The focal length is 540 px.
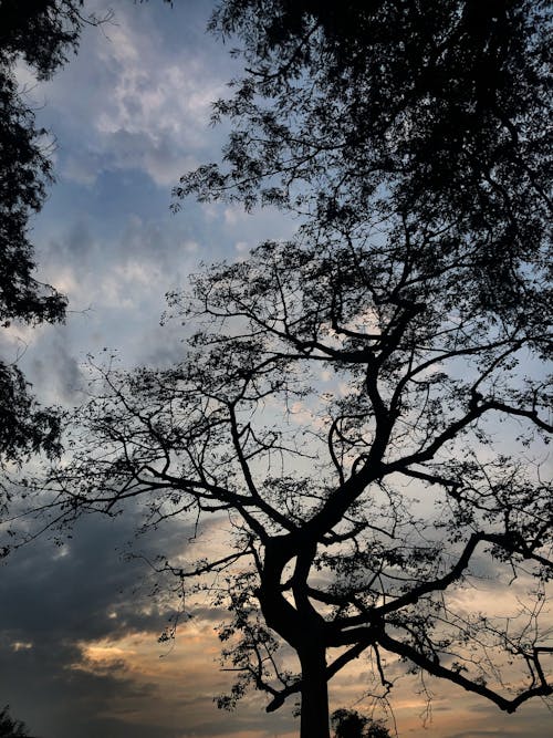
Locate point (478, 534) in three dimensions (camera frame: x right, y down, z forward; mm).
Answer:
(3566, 2931, 9539)

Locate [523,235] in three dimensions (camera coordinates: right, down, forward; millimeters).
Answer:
(3881, -2101, 8477)

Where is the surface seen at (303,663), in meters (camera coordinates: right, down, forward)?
(0.46, 4.99, 9.16)

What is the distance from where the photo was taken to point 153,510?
1089 cm

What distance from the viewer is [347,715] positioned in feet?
42.2

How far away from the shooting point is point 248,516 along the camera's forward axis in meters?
10.5

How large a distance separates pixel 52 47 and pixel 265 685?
13.0m

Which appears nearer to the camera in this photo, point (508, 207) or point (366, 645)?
point (508, 207)

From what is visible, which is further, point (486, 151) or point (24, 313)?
point (24, 313)

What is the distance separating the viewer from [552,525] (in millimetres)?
9117

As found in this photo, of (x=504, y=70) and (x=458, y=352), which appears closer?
(x=504, y=70)

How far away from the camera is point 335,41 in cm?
795

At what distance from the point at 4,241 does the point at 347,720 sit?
1271cm

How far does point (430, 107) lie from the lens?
7.53m

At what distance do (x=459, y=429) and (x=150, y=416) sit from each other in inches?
237

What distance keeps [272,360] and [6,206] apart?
18.1ft

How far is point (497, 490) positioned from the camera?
393 inches

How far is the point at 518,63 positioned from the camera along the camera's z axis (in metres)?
7.09

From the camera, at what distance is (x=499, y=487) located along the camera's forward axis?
32.8 feet

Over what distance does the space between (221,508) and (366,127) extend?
733 cm

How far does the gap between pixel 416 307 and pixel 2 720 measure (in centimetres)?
3066
